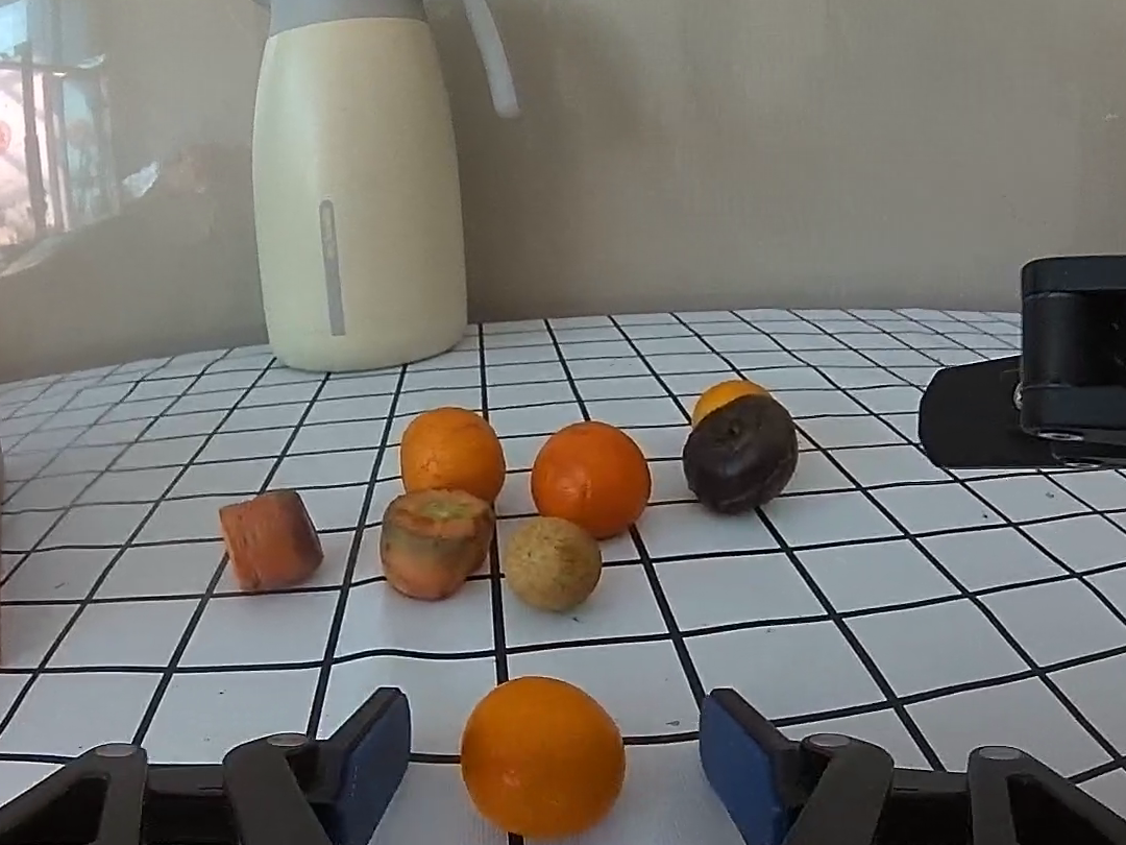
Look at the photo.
Taking depth into account, the yellow-brown round fruit located at x=553, y=561 and the small orange located at x=541, y=750 are 8.3 centimetres apart.
A grasp on the small orange located at x=541, y=750 requires a jaw opening of about 2.9 centimetres.
A grasp on the dark fruit located at x=743, y=449 requires a jaw opening of about 4.3 centimetres.
The yellow-brown round fruit located at x=553, y=561 is at a depth of 20.6 centimetres.
